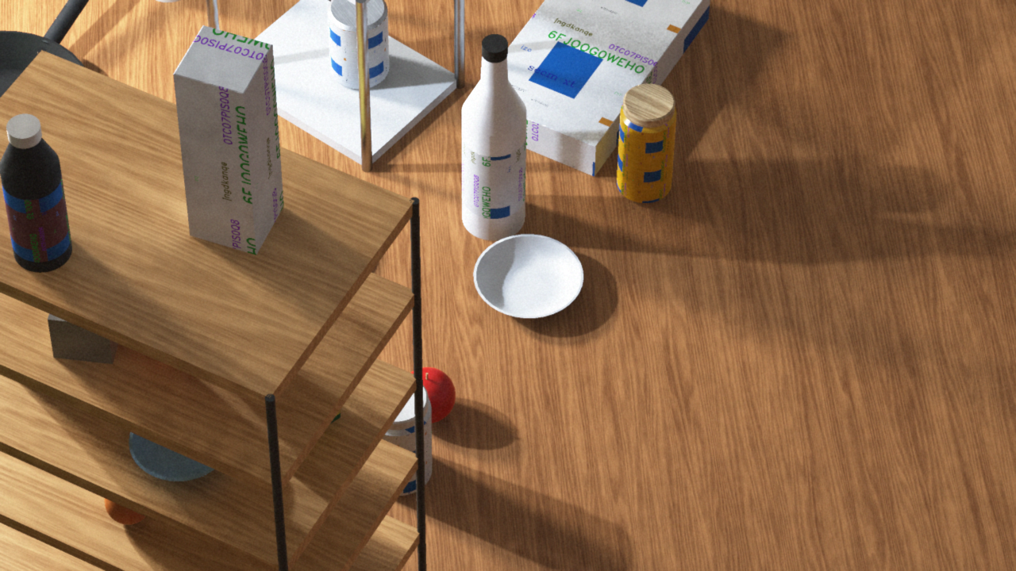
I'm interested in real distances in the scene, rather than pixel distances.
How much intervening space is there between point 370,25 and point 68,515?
912 mm

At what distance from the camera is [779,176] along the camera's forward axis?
3947 mm

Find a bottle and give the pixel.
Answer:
(494, 149)

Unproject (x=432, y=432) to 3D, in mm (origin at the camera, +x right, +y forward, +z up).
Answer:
(-86, 3688, -169)

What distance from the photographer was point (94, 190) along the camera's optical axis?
9.898 ft

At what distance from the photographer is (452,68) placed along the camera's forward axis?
13.323 ft

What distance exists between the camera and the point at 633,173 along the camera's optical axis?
387.3cm

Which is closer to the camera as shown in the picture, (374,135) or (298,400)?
(298,400)

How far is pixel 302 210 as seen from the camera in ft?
9.852

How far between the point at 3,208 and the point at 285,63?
1079 millimetres

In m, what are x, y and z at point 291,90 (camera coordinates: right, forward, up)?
(-0.270, 4.014, 0.244)

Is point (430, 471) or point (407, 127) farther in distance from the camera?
point (407, 127)

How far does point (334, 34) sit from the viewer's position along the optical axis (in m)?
3.954

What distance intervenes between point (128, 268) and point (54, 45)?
1.124 meters

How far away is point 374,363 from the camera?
3224 mm

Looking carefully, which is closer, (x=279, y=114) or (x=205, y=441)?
(x=205, y=441)

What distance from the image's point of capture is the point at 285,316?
2.920 metres

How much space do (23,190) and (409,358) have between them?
37.91 inches
